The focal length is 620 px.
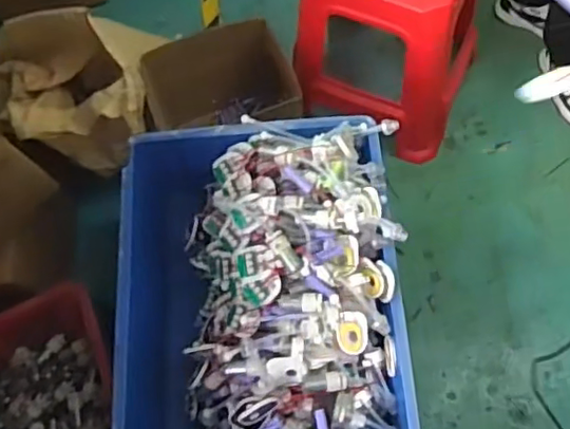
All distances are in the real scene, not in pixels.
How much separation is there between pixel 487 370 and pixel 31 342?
0.94m

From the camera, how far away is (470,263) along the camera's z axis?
56.46 inches

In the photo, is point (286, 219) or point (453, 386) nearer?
point (286, 219)

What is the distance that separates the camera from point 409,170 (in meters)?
1.49

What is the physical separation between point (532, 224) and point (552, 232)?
5.0 centimetres

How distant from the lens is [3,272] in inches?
46.34

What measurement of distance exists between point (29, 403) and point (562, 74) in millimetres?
1114

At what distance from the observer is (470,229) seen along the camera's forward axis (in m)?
1.46

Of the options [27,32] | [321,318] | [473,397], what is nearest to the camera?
[321,318]

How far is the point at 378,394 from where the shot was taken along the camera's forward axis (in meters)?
0.95

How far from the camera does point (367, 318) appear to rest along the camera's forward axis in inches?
35.38

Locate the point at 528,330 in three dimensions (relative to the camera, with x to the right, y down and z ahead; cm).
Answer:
(54.8, 26.1, 137.5)

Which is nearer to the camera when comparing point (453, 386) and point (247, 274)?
point (247, 274)

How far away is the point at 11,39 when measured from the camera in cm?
119.8

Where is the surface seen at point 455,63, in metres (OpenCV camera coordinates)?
(0.383, -0.339, 1.361)

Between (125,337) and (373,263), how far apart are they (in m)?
0.38

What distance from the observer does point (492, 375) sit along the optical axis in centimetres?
134.6

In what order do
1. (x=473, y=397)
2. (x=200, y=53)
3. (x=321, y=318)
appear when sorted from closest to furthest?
1. (x=321, y=318)
2. (x=473, y=397)
3. (x=200, y=53)

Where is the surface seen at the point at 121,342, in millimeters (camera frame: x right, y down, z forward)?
(-232, 183, 939)

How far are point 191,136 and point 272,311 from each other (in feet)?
1.03

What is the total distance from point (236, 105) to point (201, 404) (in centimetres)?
79.7

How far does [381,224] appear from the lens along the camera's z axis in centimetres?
94.0

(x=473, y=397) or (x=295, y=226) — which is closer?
(x=295, y=226)
